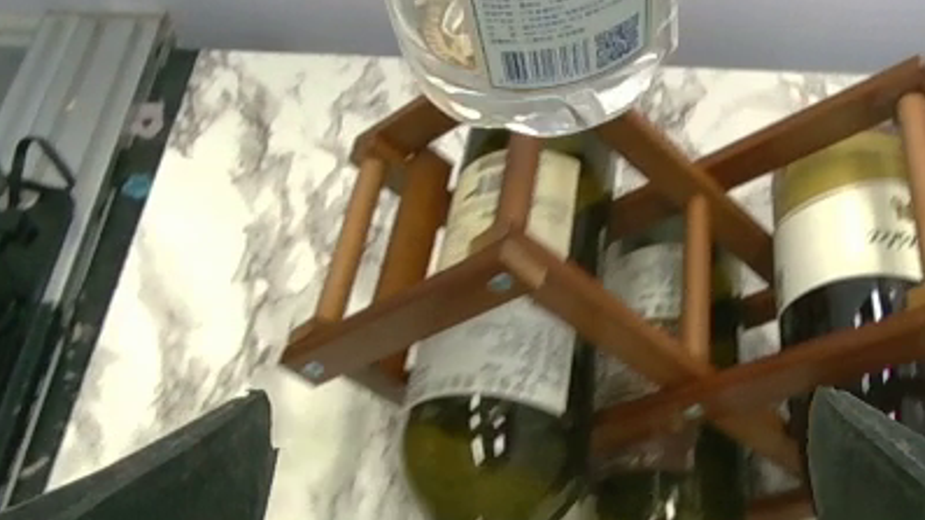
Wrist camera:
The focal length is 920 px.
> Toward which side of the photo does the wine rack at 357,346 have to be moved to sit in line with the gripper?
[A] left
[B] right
B
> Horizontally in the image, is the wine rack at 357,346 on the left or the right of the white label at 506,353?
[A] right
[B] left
B
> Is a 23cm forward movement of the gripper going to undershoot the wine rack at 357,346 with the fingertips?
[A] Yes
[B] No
B
